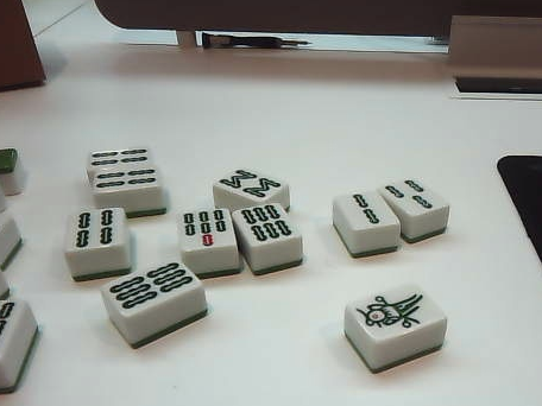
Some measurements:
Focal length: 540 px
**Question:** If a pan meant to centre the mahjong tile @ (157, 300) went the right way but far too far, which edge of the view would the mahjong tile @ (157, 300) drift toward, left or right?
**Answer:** right

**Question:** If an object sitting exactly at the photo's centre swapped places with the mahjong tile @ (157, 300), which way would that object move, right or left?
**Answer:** left

